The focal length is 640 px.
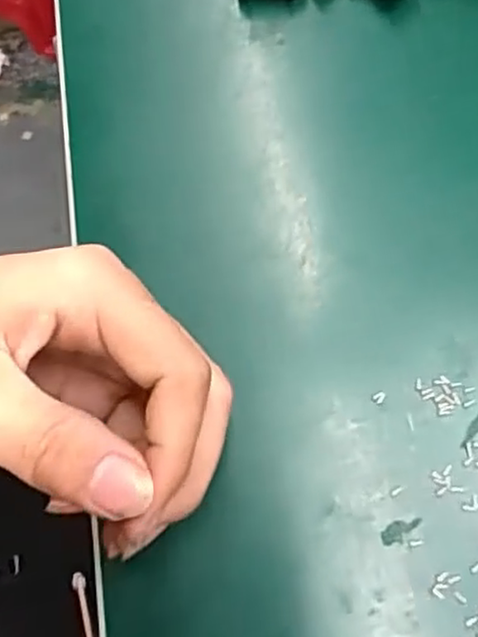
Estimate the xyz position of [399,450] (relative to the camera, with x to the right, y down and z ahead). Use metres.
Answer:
(0.059, 0.045, 0.247)

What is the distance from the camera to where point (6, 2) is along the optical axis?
1086 millimetres

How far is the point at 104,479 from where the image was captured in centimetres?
18.4

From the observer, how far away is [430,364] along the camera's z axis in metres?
0.252

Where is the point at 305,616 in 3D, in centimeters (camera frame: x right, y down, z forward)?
(2.4, 9.2, 23.7)

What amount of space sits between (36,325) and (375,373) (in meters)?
0.126

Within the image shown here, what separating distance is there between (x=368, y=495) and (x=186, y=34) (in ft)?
0.748

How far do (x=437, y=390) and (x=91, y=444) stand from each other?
13.0 centimetres

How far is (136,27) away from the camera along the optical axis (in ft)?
1.032

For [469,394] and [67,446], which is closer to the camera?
[67,446]

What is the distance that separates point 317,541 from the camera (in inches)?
9.59

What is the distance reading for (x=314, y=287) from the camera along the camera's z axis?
0.266 metres

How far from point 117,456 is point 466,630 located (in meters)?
0.130

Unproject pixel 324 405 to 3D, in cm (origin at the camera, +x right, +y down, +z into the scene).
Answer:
(3.3, 2.9, 25.4)

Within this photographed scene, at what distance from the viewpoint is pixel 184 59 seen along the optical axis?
1.012ft

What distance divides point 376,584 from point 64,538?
159 millimetres

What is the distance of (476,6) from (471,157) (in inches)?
3.64

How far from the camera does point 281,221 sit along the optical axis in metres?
0.274

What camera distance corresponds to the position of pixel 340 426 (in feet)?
0.823
